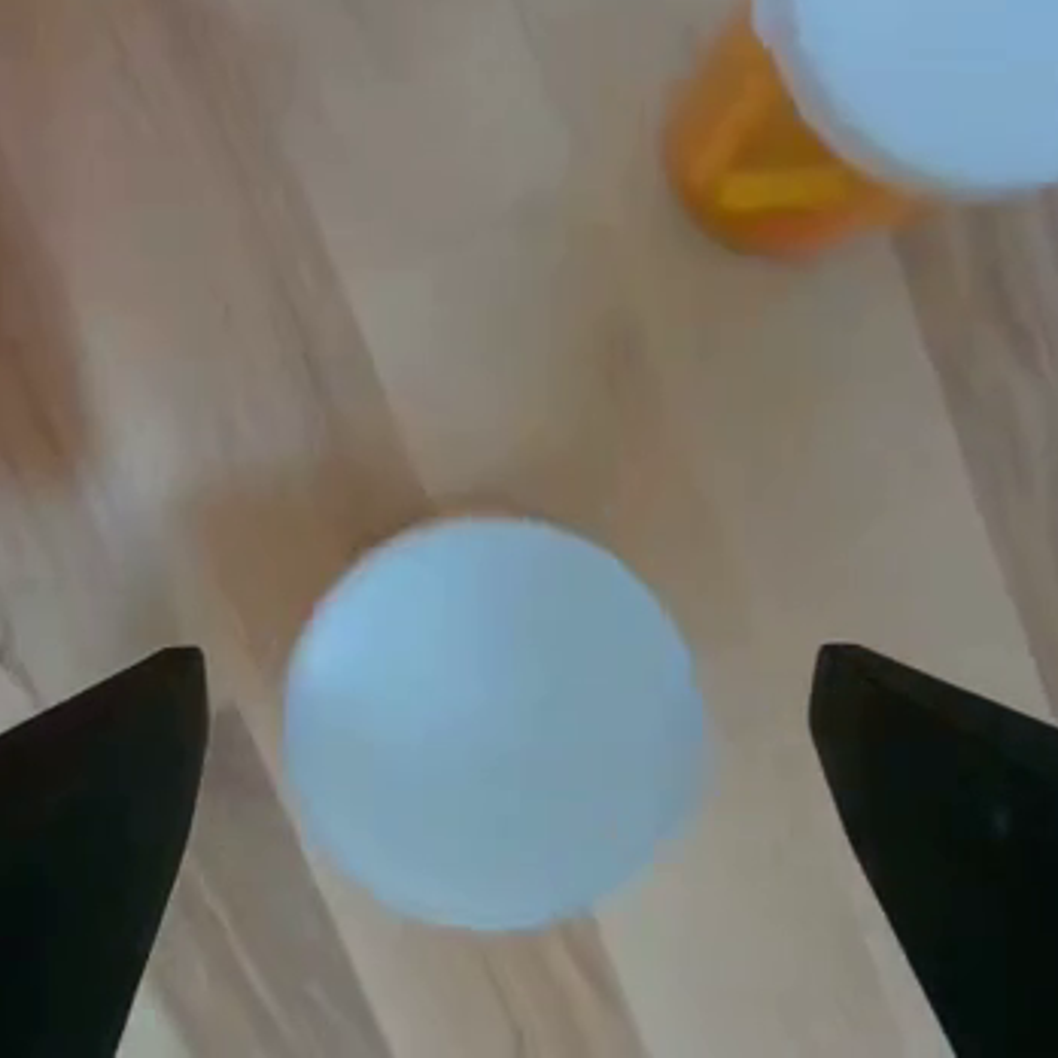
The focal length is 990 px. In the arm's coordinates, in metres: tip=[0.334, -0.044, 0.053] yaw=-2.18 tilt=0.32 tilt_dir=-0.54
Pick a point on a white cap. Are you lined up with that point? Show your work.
White cap: at (494, 719)
Where the gripper would land: (521, 692)
Gap right in the picture ~ -0.003 m
Gap up in the picture ~ -0.002 m
Picture right, in the arm's axes = (cos(yaw), sin(yaw)) = (cos(-2.18), sin(-2.18)) = (-0.572, -0.820)
Picture up, in the arm's axes = (-sin(yaw), cos(yaw)) = (0.820, -0.572)
Move = gap right * picture right + gap up * picture up = -0.003 * (-0.572, -0.820) + (-0.002) * (0.820, -0.572) = (0.000, 0.004) m
Target = tip + move = (0.334, -0.044) + (0.000, 0.004) = (0.334, -0.040) m
Length of the move = sqrt(0.000**2 + 0.004**2) = 0.004 m
Lined up (within 0.02 m)? 0.004 < 0.02, so yes
